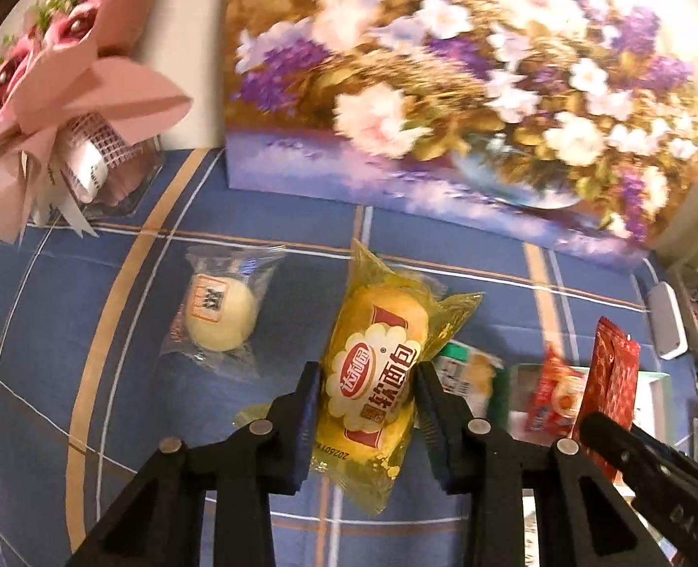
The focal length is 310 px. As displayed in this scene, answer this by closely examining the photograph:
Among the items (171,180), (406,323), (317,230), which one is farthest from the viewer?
(171,180)

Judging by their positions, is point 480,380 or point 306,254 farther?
point 306,254

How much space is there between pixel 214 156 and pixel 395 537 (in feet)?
1.47

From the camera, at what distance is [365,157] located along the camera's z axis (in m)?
0.28

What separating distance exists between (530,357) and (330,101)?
11.90 inches

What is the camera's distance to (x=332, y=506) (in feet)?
0.57

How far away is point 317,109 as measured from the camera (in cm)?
24.4

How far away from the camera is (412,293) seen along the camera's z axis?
123 millimetres

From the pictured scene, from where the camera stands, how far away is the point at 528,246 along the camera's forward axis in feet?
1.05

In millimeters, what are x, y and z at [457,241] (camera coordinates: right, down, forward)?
(116, -46, 310)

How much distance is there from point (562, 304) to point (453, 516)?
25.3 cm

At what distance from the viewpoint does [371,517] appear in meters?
0.17

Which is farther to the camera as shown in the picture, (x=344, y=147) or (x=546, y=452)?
(x=344, y=147)

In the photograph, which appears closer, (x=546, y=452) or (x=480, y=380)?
(x=546, y=452)

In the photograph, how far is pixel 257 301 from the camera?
0.737 ft

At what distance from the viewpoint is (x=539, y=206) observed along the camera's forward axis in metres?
0.28

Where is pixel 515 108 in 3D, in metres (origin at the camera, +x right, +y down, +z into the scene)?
(0.149, -0.163, 0.214)

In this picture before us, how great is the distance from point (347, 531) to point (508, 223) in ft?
1.12

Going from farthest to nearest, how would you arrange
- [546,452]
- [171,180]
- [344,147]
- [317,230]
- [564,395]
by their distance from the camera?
[171,180], [317,230], [344,147], [564,395], [546,452]

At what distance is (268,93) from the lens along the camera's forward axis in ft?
0.77

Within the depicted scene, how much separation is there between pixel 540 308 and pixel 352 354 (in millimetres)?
260

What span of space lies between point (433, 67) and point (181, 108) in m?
0.20

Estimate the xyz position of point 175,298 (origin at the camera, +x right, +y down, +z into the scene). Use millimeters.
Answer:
(-157, 13, 243)
